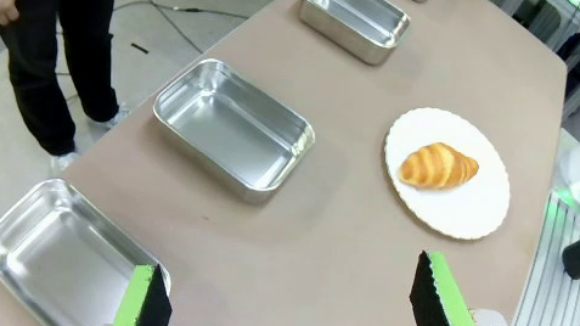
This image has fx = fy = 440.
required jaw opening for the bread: 2.6 in
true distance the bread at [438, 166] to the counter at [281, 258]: 10.0 in
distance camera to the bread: 22.6 in
